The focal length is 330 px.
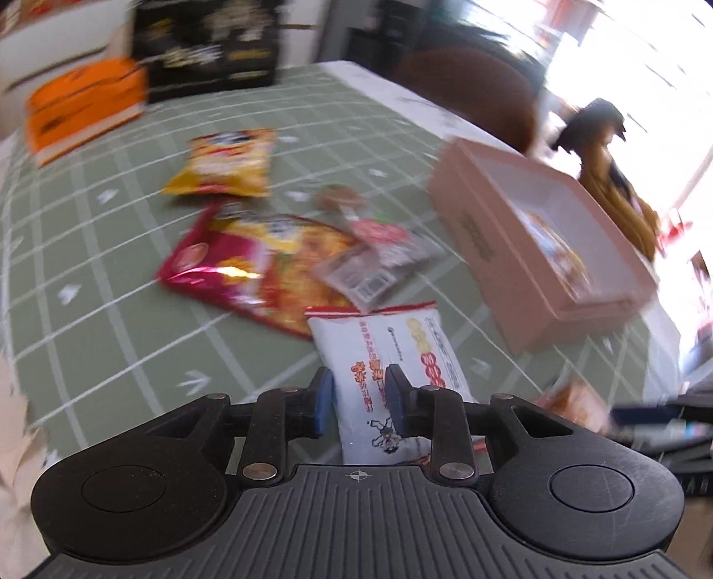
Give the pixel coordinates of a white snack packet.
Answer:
(388,356)

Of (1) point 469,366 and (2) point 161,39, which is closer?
(1) point 469,366

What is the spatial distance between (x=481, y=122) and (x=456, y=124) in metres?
0.46

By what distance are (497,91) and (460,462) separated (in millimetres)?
1082

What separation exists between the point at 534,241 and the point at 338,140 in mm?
254

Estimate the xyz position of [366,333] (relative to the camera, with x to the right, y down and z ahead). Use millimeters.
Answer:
(6, 21, 184)

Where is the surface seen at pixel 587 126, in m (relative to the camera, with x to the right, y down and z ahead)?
(1.333, -0.978, 1.406)

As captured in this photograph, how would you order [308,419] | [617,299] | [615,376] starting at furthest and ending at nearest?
[615,376] → [617,299] → [308,419]

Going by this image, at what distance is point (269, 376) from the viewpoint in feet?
0.57

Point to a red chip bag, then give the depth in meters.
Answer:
[250, 267], 0.197 meters

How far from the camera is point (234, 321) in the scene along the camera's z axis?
0.19 metres

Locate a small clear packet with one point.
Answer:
[374, 258]

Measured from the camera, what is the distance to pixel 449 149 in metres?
0.29

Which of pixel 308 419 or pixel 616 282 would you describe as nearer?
pixel 308 419

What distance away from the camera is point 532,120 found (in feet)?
2.65

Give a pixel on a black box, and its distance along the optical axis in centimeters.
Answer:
[210,45], 33.0 centimeters

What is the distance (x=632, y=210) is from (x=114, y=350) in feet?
6.85

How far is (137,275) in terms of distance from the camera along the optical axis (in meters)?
0.18

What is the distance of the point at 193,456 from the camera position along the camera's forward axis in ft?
0.20

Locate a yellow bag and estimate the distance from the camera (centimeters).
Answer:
(227,165), 23.4 centimeters

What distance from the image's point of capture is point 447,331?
8.78 inches

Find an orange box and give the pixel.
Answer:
(85, 112)

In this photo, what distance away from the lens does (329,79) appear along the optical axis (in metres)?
0.50
